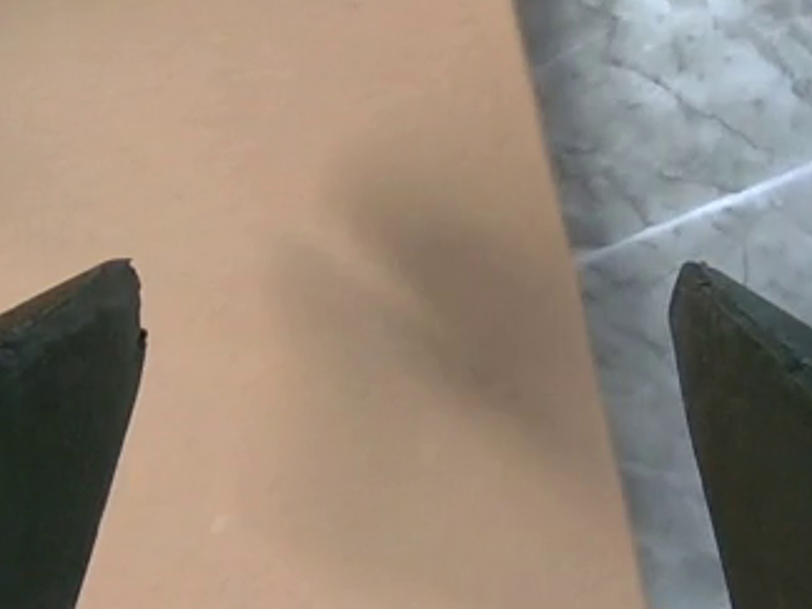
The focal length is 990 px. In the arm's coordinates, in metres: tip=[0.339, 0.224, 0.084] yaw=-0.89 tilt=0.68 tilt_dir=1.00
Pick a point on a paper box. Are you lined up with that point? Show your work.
Paper box: pixel (224, 63)
Spot straight below the gripper: (459, 223)
Error right in the picture ≈ -0.045 m
Error up in the picture ≈ 0.029 m
Picture right, in the arm's axes = (cos(yaw), sin(yaw)) = (cos(-0.89), sin(-0.89)) = (0.629, -0.777)
Picture up, in the arm's axes = (-sin(yaw), cos(yaw)) = (0.777, 0.629)
Move = error right × picture right + error up × picture up = -0.045 × (0.629, -0.777) + 0.029 × (0.777, 0.629) = (-0.006, 0.053) m
New position = tip + move = (0.339, 0.224) + (-0.006, 0.053) = (0.333, 0.277) m
Length of the move = √((-0.006)² + 0.053²) = 0.053 m
Lined up (within 0.02 m)? 0.053 ≥ 0.02, so no
